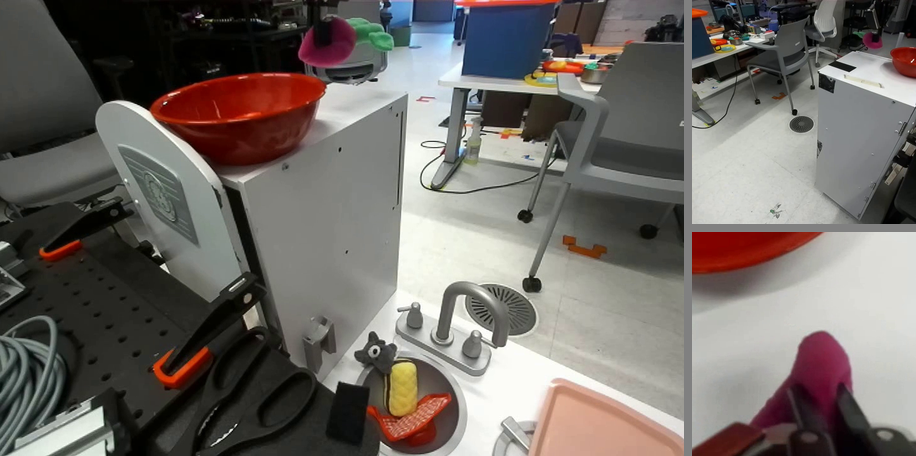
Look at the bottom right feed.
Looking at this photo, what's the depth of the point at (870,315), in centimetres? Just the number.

24.8

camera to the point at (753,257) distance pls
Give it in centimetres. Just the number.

18.4

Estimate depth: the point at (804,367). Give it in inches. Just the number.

6.7

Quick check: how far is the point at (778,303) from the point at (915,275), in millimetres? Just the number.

68

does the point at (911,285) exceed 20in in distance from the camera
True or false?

False.

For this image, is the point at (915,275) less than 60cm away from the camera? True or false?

True.

